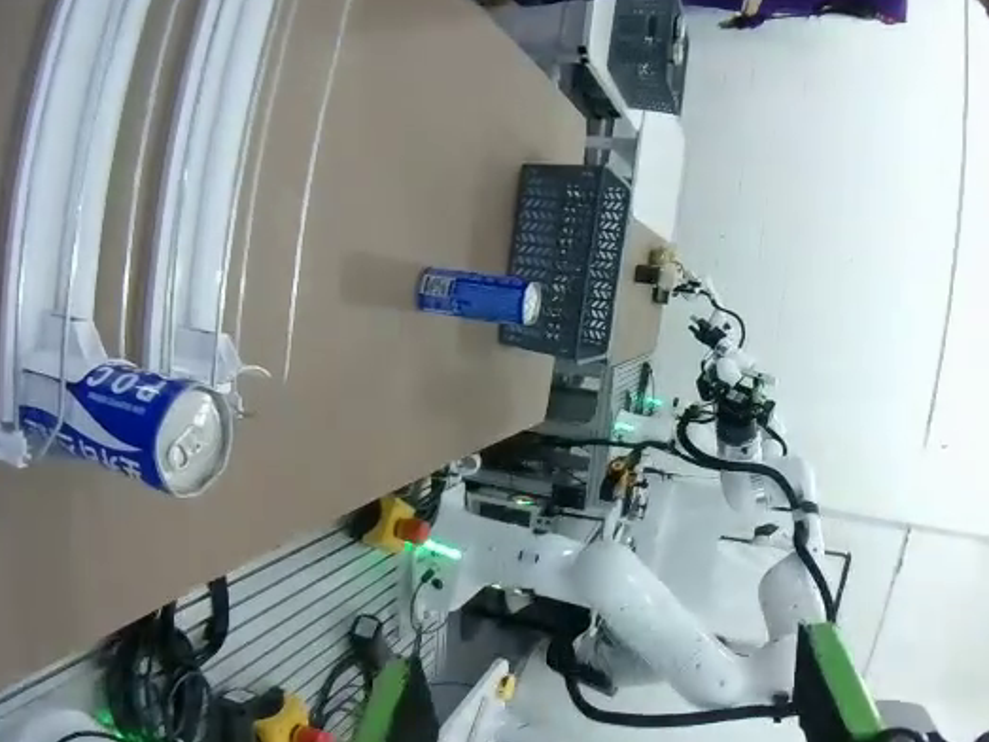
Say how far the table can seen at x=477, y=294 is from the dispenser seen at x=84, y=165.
~479 millimeters
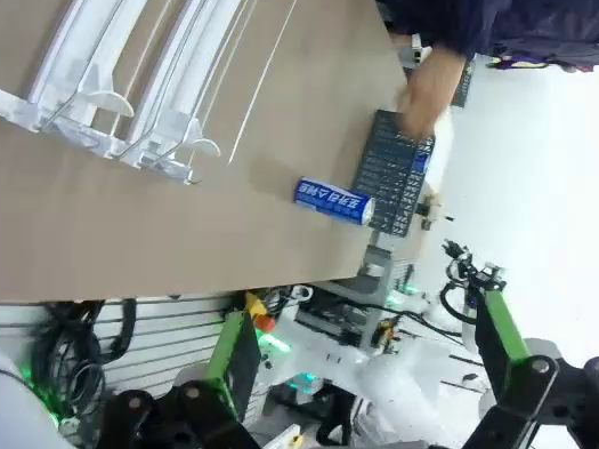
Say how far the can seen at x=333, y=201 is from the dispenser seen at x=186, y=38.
~403 millimeters
